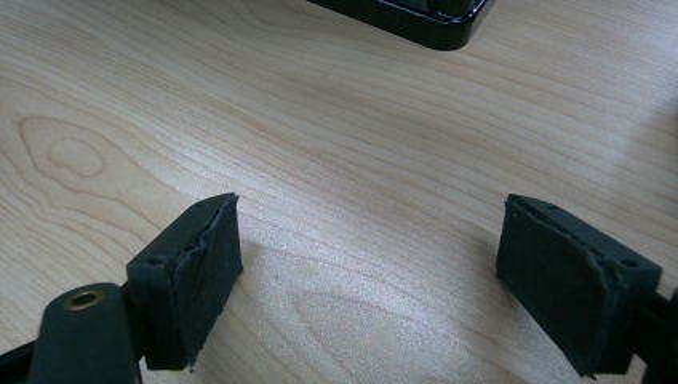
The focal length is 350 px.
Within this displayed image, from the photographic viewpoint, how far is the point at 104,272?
0.331ft

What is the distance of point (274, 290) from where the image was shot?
3.86 inches

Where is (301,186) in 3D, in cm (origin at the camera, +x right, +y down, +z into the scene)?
(-1.2, -0.2, 11.5)

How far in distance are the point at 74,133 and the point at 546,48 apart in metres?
0.191

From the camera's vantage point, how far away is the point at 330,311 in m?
0.095

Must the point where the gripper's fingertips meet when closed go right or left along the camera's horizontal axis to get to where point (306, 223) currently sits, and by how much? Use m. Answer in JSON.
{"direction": "left", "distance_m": 0.019}

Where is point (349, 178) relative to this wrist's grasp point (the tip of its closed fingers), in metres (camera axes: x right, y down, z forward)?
(-0.005, -0.011, 0.004)

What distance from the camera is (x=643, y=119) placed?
5.02 inches

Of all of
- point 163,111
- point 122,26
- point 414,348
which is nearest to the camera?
point 414,348

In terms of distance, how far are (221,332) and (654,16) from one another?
0.219m

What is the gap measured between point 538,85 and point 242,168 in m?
0.118

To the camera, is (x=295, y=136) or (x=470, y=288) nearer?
(x=470, y=288)

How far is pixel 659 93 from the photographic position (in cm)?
13.4

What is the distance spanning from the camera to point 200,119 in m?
0.129

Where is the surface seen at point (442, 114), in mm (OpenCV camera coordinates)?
(39, -29, 129)

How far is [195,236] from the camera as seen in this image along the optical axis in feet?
0.218

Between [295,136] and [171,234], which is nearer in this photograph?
[171,234]

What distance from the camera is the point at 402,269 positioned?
10.1cm

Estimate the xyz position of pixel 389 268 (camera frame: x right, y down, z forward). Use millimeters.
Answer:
(15, 22, 101)

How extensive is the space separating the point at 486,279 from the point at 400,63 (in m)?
0.091

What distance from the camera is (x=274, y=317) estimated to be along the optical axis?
9.5 cm

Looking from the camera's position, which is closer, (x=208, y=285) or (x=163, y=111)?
(x=208, y=285)

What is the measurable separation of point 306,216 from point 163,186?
0.049 meters

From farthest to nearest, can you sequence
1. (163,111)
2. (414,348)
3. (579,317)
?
(163,111) → (414,348) → (579,317)

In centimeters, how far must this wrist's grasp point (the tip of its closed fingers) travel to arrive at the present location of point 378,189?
0.8

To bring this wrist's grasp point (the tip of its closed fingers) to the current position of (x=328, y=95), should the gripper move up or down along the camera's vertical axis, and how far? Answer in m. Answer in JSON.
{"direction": "up", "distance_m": 0.044}
